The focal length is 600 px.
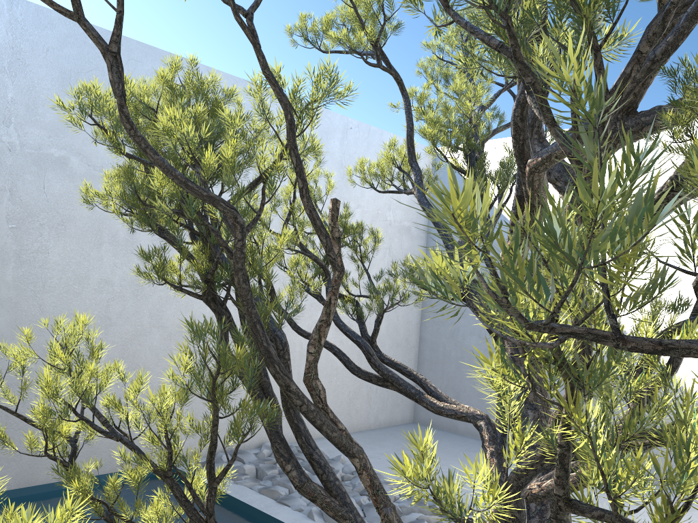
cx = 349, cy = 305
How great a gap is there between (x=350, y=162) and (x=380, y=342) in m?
1.67

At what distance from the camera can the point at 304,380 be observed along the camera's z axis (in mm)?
1086

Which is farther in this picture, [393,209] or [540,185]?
[393,209]

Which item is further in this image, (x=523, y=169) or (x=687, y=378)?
(x=687, y=378)

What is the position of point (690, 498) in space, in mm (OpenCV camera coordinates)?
(229, 129, 404)

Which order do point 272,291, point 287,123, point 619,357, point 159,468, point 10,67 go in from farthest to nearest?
point 10,67
point 272,291
point 159,468
point 287,123
point 619,357

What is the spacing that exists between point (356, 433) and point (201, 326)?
14.9 ft

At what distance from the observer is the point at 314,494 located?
1341 mm

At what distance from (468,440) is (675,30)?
4843mm

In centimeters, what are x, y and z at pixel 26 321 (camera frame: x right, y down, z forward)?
(-184, 9, 345)

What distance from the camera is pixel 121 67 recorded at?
84 cm

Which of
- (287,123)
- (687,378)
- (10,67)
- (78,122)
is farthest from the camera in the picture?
(687,378)

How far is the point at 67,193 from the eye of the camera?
3559 mm

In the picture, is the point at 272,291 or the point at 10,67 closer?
the point at 272,291

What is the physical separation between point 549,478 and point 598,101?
1171mm

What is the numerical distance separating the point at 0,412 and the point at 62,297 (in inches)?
28.4

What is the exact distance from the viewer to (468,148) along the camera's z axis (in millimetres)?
2187

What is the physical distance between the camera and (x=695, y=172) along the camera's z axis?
0.38 metres

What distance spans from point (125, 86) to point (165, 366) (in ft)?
9.90

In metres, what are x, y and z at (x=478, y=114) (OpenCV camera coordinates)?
(0.46, -0.68, 2.15)

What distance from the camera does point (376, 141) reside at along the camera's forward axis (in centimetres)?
541

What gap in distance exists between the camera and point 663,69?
48.9 inches

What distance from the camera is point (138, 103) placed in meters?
1.50
